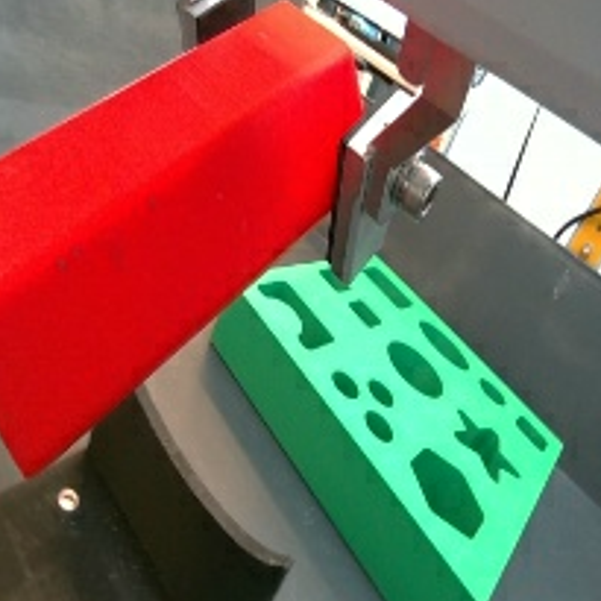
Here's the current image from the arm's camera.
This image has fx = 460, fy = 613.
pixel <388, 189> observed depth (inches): 4.4
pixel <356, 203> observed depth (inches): 4.5
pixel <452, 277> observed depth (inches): 22.2
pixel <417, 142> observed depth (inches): 4.1
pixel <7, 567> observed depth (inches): 7.7
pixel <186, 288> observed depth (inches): 4.0
